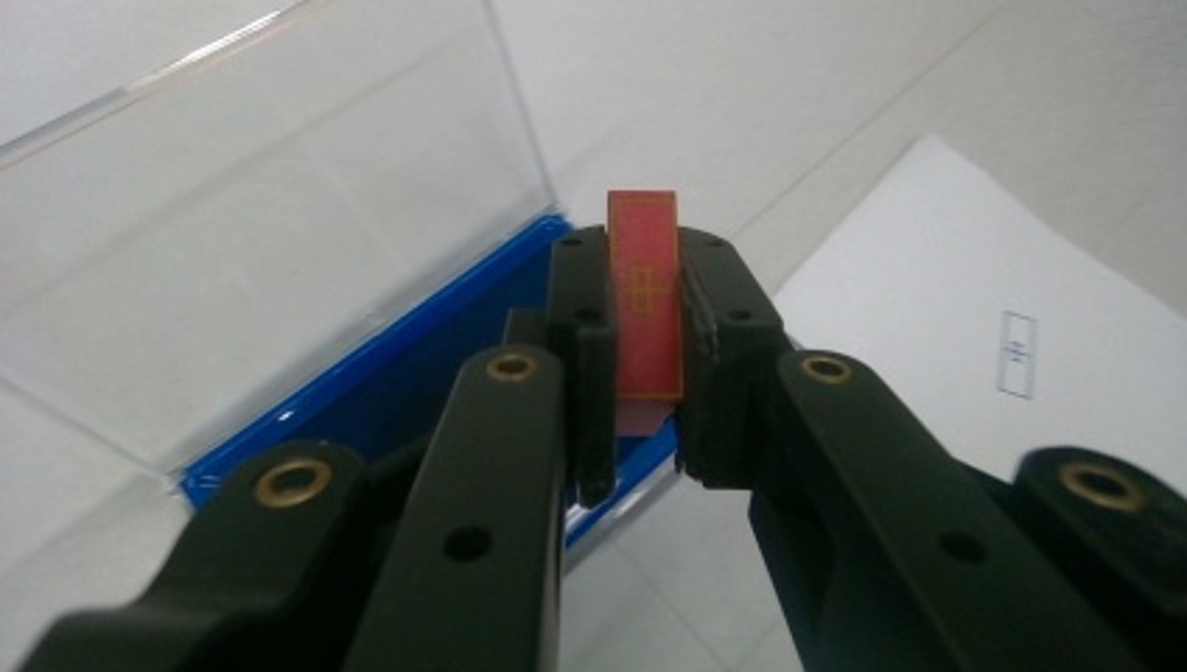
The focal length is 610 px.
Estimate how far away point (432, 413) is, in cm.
17.2
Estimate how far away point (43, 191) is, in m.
0.211
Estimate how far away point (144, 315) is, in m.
0.195
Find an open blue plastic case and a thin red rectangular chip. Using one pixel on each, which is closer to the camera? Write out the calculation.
Open blue plastic case: at (421, 368), depth ~ 17.7 cm
Thin red rectangular chip: at (645, 298), depth ~ 10.5 cm
Depths: 10.5 < 17.7
Closer: thin red rectangular chip
